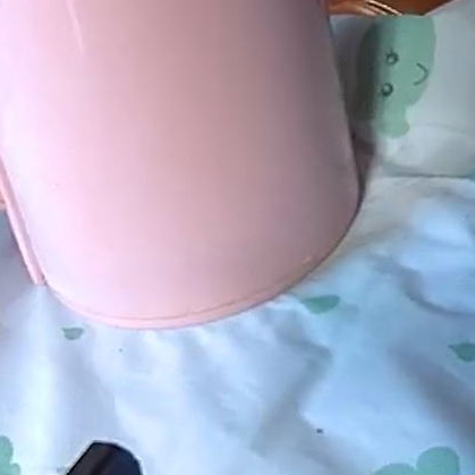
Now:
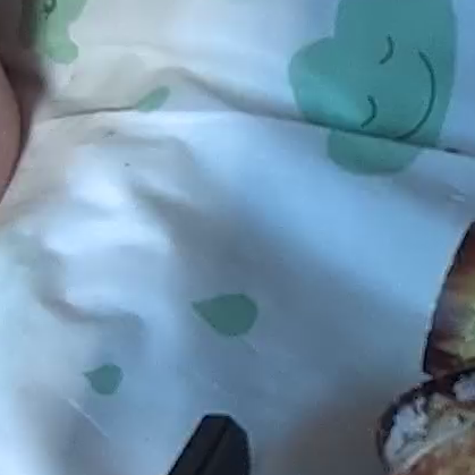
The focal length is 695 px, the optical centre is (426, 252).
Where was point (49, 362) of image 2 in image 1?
[420, 337]
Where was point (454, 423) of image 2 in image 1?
out of view
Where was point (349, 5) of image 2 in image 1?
out of view
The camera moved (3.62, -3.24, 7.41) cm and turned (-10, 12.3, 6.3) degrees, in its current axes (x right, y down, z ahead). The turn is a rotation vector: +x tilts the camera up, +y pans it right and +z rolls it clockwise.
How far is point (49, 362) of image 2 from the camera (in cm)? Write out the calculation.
Match in image 1: (420, 337)
Lens distortion: too large to triangulate
Depth by eye ≈ 13.6 cm
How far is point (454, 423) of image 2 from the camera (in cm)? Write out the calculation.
Match in image 1: out of view, so can't triangulate
Depth by eye ≈ 10.4 cm
